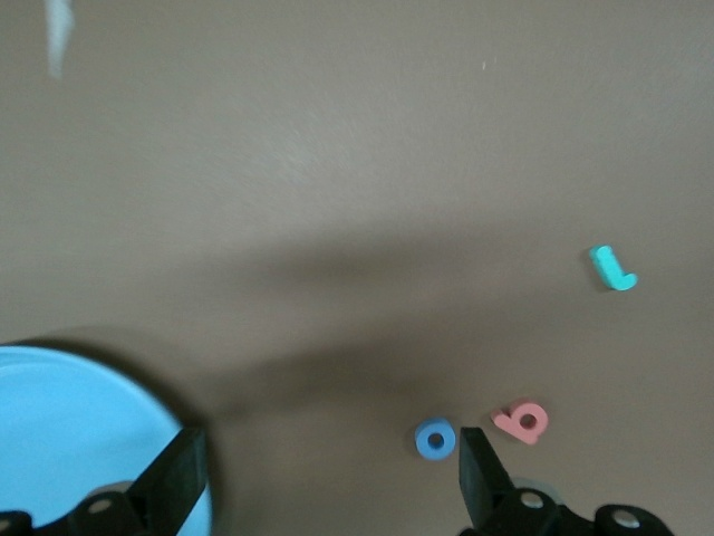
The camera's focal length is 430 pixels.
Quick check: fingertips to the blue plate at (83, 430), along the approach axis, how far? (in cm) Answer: 8.4
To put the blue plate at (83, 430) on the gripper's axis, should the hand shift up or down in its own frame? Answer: down
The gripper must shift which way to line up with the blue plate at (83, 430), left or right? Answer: left
